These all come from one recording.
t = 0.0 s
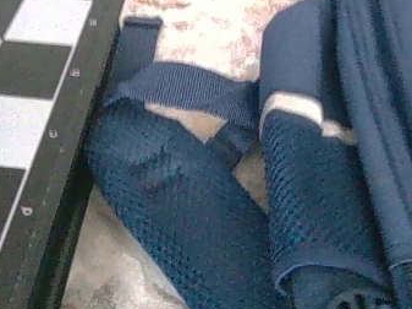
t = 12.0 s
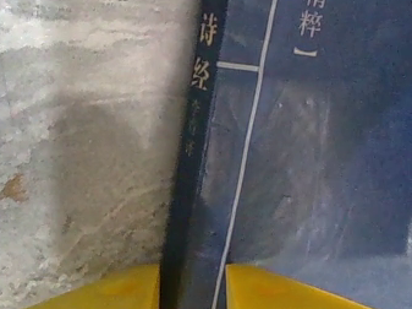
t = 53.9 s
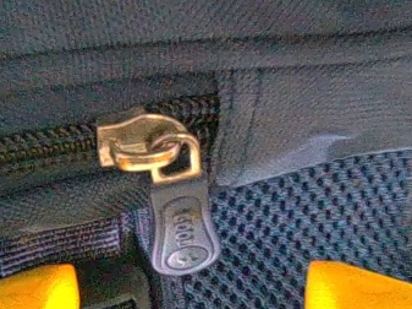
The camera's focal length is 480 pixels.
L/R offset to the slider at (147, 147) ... 0.8 centimetres to the left
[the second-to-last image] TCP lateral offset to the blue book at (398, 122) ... 4.1 centimetres to the right
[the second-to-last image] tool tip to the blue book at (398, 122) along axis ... 1.6 centimetres
